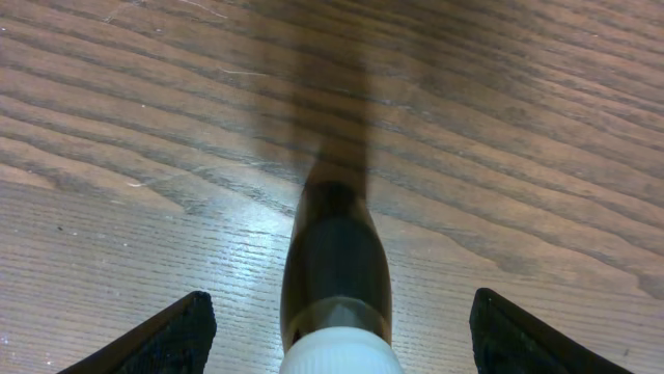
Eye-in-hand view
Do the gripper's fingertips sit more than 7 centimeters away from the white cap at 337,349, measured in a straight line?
no
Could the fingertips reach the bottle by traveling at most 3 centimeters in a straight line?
yes
